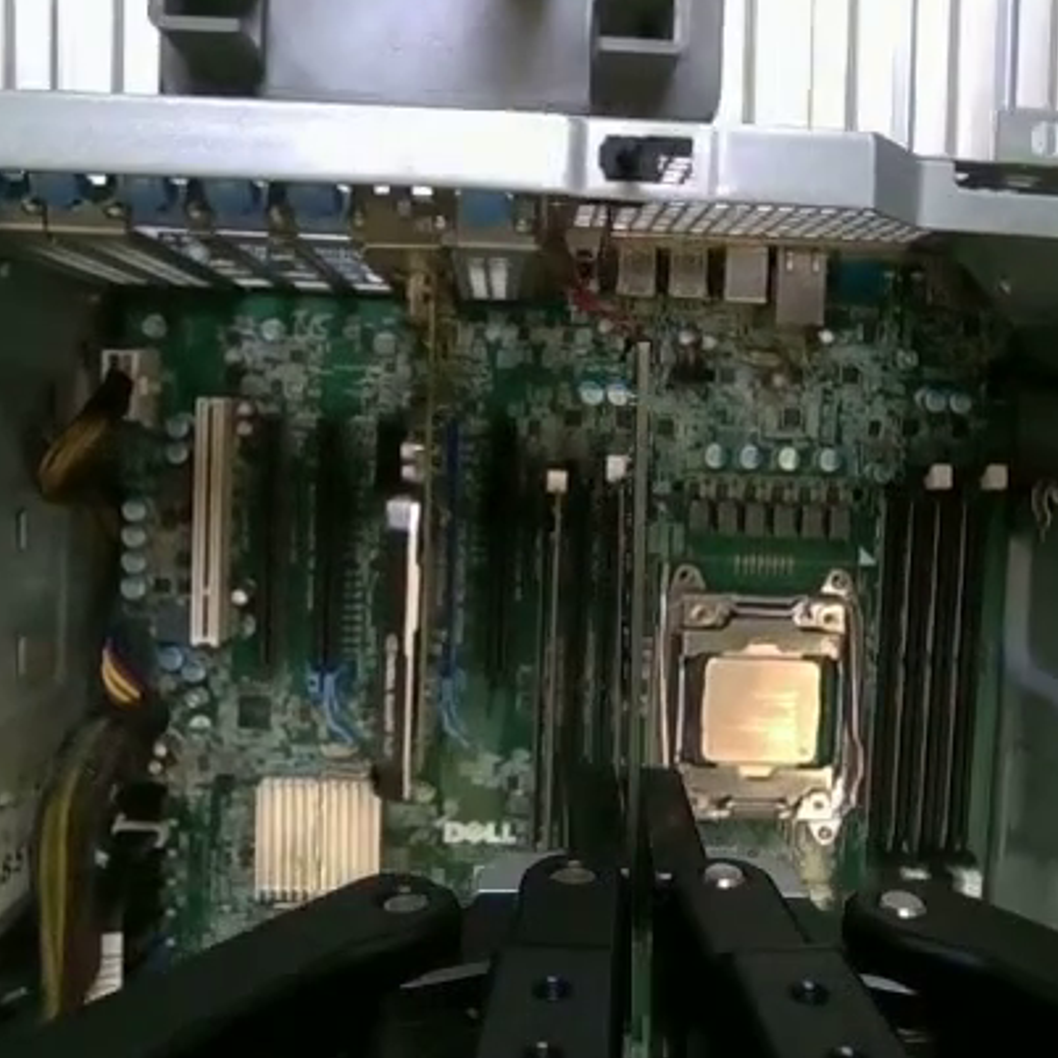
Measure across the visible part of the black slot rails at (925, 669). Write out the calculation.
Physical span ≈ 3.8 cm
Opposite edges: (877, 665), (977, 675)
Span in pixels = √((977 - 877)² + (675 - 665)²) = 100 px
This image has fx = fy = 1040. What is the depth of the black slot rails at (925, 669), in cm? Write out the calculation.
Depth = focal length × physical span / span in pixels = 1040 × 3.8 / 100 = 39.5 cm
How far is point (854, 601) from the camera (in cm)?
37.9
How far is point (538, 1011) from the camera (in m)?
0.080
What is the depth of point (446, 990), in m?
0.096
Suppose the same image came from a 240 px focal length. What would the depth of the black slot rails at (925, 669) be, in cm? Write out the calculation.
Depth = focal length × physical span / span in pixels = 240 × 3.8 / 100 = 9.1 cm
